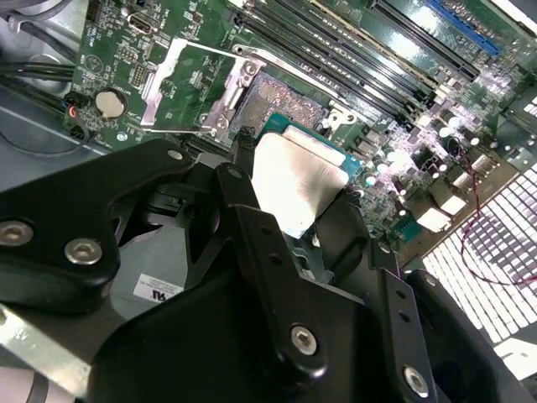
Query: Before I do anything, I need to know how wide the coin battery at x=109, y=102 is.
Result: Roughly 2 centimeters
